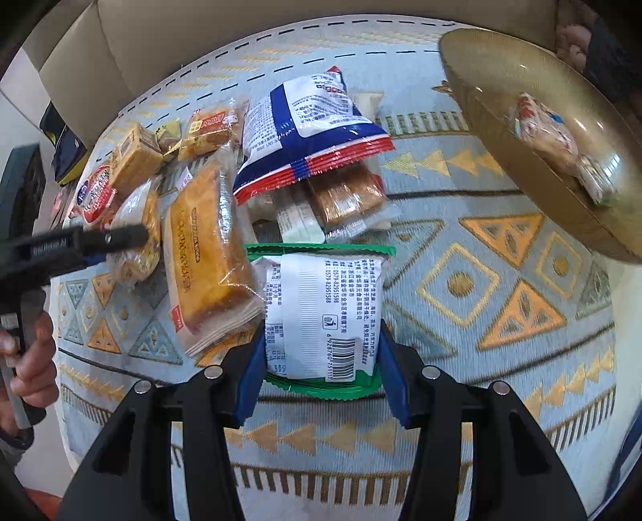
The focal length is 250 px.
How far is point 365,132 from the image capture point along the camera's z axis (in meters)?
0.113

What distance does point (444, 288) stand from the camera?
0.474ft

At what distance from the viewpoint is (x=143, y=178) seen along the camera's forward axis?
0.625 ft

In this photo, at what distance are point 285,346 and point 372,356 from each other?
3.6cm

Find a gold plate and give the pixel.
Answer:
[533, 160]

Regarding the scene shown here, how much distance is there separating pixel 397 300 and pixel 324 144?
10.2cm

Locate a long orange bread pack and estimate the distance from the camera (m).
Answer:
(209,256), 0.136 m

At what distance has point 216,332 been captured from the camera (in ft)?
0.474

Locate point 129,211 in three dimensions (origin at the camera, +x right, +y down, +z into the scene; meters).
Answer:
(-0.147, -0.041, 0.146)

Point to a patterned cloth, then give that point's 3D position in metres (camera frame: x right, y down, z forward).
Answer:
(501, 280), at (0.125, 0.011, 0.136)

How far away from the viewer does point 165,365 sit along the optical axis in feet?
0.545

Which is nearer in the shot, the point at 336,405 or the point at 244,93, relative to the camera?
the point at 336,405

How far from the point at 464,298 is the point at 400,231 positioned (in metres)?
0.063

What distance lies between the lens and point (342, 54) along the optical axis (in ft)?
0.777

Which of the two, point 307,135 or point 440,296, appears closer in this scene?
point 307,135

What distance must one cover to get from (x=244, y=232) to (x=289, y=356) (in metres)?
0.080

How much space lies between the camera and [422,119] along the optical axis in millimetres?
184

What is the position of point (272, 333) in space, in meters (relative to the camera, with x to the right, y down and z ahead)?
(-0.019, 0.028, 0.097)

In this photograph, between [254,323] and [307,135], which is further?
[254,323]

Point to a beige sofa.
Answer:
[200,36]

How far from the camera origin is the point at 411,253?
156 mm
